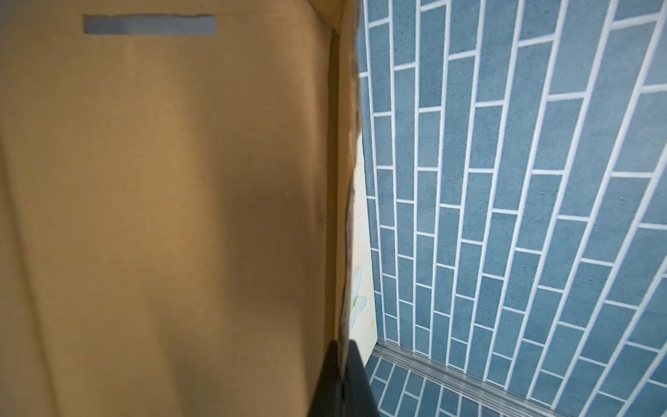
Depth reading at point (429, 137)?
400mm.

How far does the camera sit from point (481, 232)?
419mm.

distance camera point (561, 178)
333mm.

